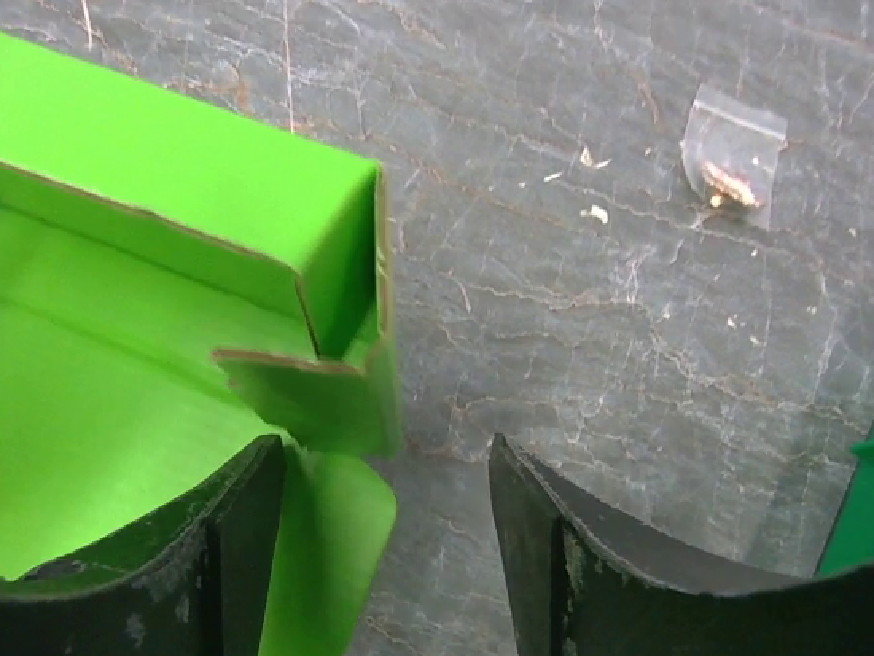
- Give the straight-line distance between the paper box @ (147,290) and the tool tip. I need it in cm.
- ~7.3 centimetres
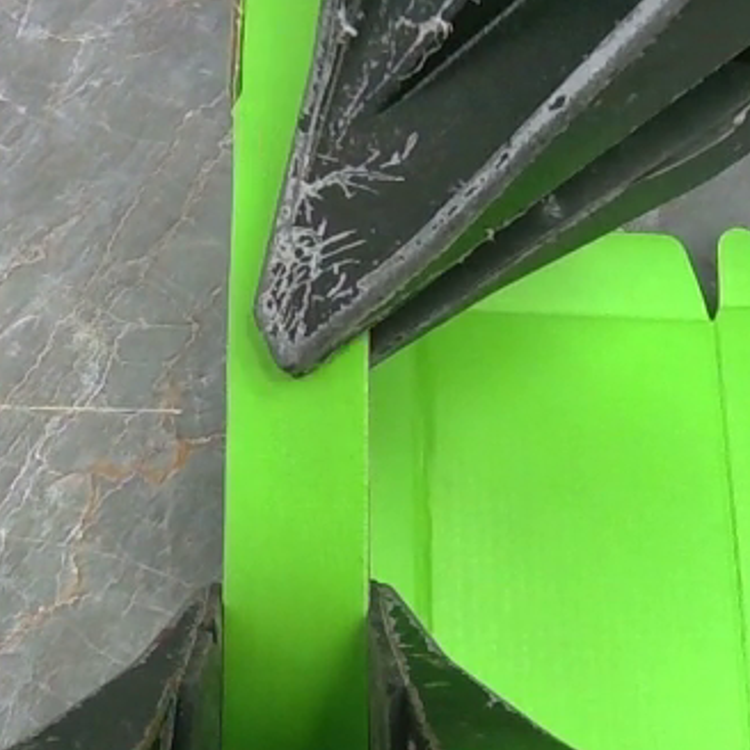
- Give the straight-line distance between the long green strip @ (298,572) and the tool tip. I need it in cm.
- ~1.8 centimetres
